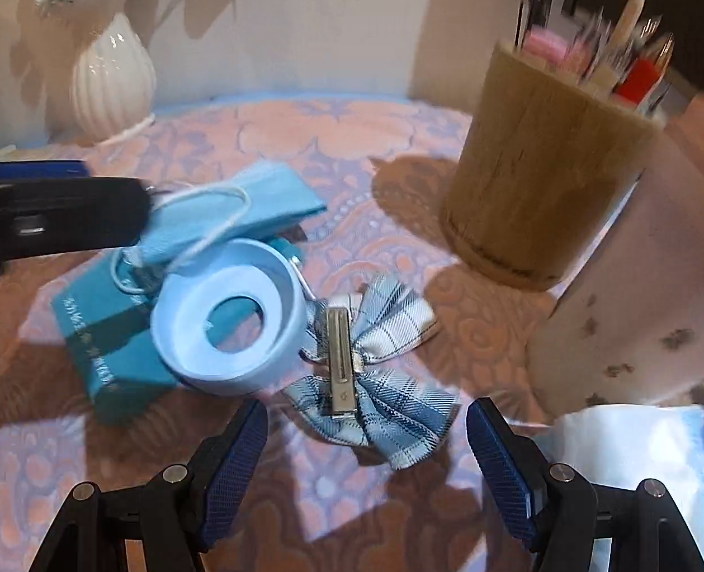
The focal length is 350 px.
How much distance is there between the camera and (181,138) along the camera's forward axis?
9.92 inches

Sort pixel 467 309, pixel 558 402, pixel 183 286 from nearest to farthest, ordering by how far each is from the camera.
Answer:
pixel 558 402, pixel 183 286, pixel 467 309

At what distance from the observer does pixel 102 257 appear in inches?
6.88

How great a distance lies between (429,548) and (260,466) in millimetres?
74

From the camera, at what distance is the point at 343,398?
0.121 m

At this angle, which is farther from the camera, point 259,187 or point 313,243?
point 313,243

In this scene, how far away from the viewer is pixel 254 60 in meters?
0.306

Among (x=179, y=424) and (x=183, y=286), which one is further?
(x=183, y=286)

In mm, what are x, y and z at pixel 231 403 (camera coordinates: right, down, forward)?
(-51, 49, 134)

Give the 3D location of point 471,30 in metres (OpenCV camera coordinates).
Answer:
(0.120, -0.273, 0.274)

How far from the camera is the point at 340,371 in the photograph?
129mm

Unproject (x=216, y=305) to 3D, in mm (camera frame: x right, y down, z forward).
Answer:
(-63, 8, 153)

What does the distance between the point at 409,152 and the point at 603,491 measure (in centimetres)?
24.5

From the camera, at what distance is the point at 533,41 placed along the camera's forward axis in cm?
10.5

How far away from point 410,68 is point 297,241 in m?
0.267

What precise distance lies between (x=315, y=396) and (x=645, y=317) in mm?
120

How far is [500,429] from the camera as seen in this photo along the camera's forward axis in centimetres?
8.7

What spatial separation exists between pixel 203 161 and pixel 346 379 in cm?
20.0

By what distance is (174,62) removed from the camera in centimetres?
29.2

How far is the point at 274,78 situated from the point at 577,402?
39.3 centimetres

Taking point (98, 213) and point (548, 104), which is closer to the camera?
point (98, 213)

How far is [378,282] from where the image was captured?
0.158 metres

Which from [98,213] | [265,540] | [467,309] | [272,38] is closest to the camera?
[98,213]
